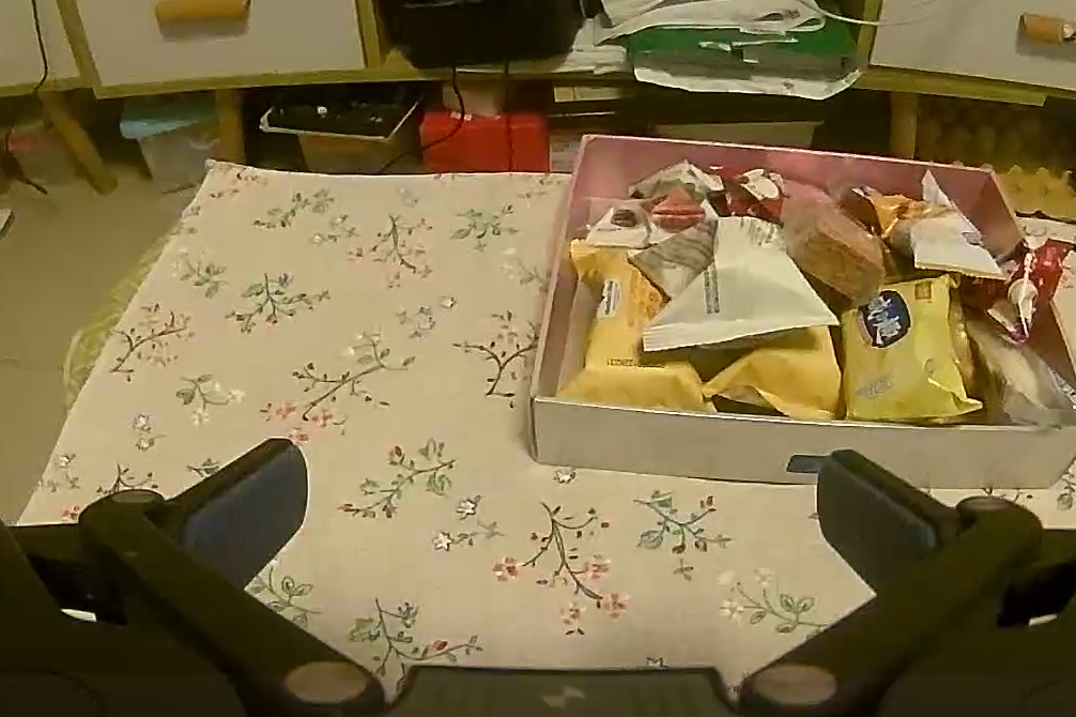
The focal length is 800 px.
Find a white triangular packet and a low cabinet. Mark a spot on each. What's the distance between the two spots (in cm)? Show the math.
White triangular packet: at (742, 289), depth ≈ 31.3 cm
Low cabinet: at (212, 6), depth ≈ 78.1 cm
Offset in the image plane ≈ 54.0 cm
Depth offset = 78.1 - 31.3 = 46.8 cm
Distance = √(offset in the image plane² + depth offset²) = √(54.0² + 46.8²) = 71.5 cm
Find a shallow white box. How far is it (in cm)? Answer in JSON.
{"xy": [694, 444], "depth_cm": 31.6}
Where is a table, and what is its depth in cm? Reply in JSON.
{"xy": [373, 305], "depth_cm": 40.7}
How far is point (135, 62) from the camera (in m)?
0.830
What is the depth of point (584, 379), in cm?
33.1
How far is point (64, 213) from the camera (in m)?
0.980
